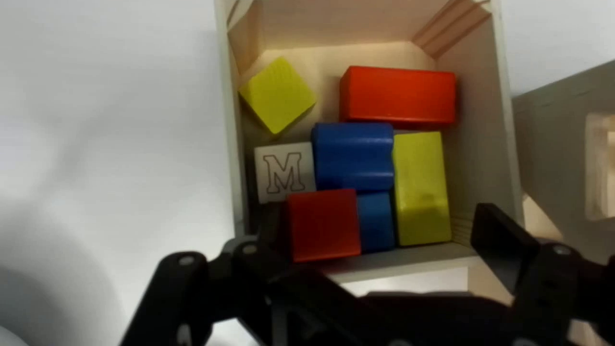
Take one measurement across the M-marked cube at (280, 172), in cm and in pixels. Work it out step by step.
Real size ~ 3.0 cm
Opposite edges: (256, 175), (313, 169)
Apparent size = sqrt((313 - 256)**2 + (175 - 169)**2) = 57 px
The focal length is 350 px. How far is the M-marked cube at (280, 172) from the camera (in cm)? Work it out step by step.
Depth = focal length * real size / apparent size = 350 * 3.0 / 57 = 18.4 cm
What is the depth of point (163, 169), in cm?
20.6
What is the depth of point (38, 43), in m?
0.200
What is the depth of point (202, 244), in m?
0.205
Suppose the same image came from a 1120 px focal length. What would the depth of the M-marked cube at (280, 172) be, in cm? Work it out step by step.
Depth = focal length * real size / apparent size = 1120 * 3.0 / 57 = 58.9 cm
